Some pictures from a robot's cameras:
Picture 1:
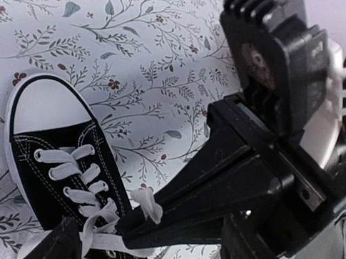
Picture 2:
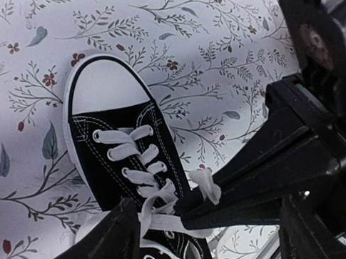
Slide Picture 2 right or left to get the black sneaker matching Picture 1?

left

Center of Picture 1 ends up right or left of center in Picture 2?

right

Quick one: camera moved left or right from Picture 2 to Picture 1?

right

